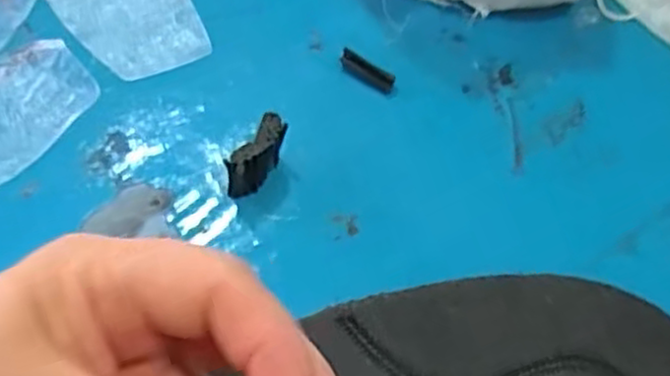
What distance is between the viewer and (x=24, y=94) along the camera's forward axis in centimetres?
31.5

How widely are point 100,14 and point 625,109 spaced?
0.779ft

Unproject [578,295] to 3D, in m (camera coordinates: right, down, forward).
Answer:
(0.089, 0.040, 0.273)

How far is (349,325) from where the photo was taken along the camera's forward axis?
26.1cm

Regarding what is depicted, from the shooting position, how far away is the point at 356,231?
0.287 metres

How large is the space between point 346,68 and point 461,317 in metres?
0.125

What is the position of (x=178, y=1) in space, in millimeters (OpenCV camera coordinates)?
(-73, -87, 348)

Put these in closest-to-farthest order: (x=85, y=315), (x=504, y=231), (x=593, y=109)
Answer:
(x=85, y=315)
(x=504, y=231)
(x=593, y=109)

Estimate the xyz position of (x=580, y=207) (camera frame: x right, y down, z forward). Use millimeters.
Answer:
(97, 8, 297)

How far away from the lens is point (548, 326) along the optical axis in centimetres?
26.4

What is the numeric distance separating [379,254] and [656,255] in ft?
0.351

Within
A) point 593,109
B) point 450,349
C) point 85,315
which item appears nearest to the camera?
point 85,315

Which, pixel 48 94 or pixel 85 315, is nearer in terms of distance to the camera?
pixel 85 315

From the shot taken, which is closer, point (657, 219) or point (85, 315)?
point (85, 315)

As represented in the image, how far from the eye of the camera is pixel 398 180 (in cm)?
30.3

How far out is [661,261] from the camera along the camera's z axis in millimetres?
286

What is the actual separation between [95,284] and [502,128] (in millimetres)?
198

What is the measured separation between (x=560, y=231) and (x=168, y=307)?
0.563 ft

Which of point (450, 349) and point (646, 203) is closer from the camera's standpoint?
point (450, 349)

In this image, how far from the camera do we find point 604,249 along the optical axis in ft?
0.944

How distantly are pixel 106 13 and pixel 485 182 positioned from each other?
187 millimetres

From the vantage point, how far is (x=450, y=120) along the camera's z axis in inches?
12.47

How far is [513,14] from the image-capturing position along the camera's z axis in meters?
0.345
